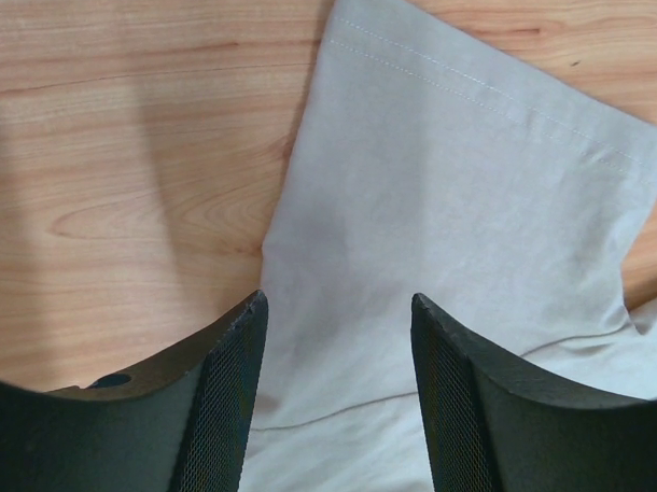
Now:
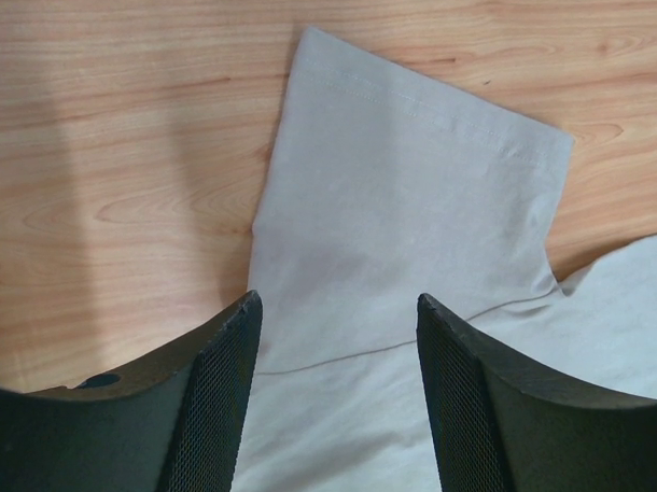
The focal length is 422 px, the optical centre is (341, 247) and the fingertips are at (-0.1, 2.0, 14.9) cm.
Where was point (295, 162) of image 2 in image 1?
[324, 162]
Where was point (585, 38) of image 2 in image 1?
out of view
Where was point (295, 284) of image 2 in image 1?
[315, 320]
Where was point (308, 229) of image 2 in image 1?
[335, 250]
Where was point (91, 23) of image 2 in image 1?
out of view
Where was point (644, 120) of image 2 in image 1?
out of view
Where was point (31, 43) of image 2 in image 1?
out of view
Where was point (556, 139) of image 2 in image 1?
[655, 142]
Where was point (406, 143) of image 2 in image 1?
[467, 141]
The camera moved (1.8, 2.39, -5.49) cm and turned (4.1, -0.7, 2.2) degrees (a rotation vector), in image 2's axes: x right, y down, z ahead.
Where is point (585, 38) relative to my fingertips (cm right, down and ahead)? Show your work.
In image 1: out of view, so can't triangulate
Estimated depth ≈ 25.2 cm
Right of the camera ≈ 14.8 cm
Down from the camera ≈ -12.7 cm
From the fingertips = (right, down, depth) − fingertips = (14.8, -12.7, 25.2) − (-0.1, 2.0, 14.9) = (14.9, -14.7, 10.3) cm
Would the fingertips close on that exact spot? no
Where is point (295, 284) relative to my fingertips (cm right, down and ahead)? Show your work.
In image 1: (315, 320)
Lens distortion: small
With the camera's turn undone = (315, 320) rotated by (-4.1, 0.7, -2.2) degrees = (323, 352)
Disparity in y = 352 − 284 = 68 px
Pixels from centre = 352 − 247 = 105 px
Depth = (focal length × move down − pixels from centre × move ahead) / disparity = (422 × 2.39 − 105 × (-5.49)) / 68 = (1008.58 − (-576.45)) / 68 = 1585.03 / 68 = 23.3 cm
Right of the camera = (x − centre x) × depth / focal length = (295 − 341) × 23.3 / 422 = -2.5 cm
Down from the camera = (y − centre y) × depth / focal length = (284 − 247) × 23.3 / 422 = 2.0 cm
From the fingertips = (right, down, depth) − fingertips = (-2.5, 2.0, 23.3) − (-0.1, 2.0, 14.9) = (-2.4, 0.0, 8.4) cm
Would the fingertips close on that exact spot? no
